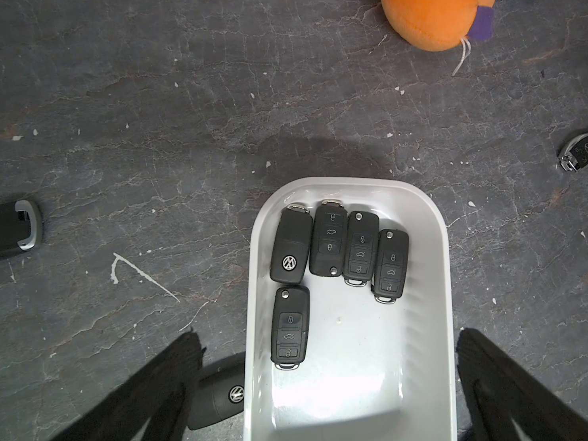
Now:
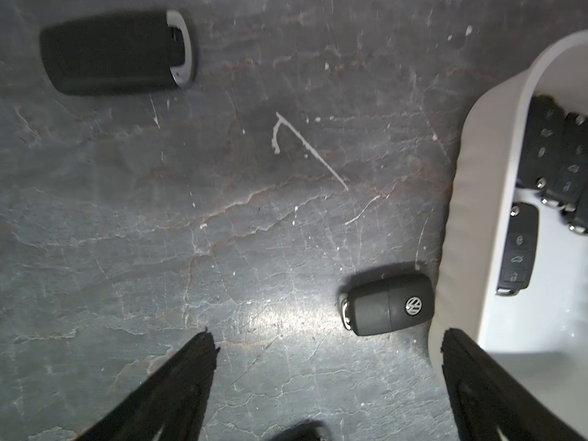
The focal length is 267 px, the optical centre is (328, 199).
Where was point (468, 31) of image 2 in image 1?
[268, 164]
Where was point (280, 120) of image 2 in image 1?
[117, 258]
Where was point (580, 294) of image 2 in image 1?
[405, 353]
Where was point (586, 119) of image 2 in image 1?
[363, 213]
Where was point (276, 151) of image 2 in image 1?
[115, 282]
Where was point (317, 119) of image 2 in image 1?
[148, 251]
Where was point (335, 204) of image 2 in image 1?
[169, 316]
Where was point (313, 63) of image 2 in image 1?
[142, 211]
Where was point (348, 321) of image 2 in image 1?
hidden
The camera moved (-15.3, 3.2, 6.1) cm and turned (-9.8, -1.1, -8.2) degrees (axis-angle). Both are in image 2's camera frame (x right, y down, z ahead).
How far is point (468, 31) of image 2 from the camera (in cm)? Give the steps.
Match in image 1: (268, 164)
Lens distortion: small, but non-square pixels can throw off triangulation
Depth ≈ 19.8 cm
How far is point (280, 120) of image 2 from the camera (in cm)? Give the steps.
Match in image 1: (117, 258)
Lens distortion: small
Without the rotation = (117, 258) rotated by (9.8, 1.1, 8.2) degrees = (125, 182)
Shift in x = 125 − 280 = -155 px
Pixels from centre = 125 − 328 = -203 px
Depth = (focal length × move right − pixels from centre × move ahead) / shift = (267 × (-15.3) − (-203) × 6.1) / (-155) = (-4085.1 − (-1238.3)) / (-155) = -2846.8 / (-155) = 18.4 cm
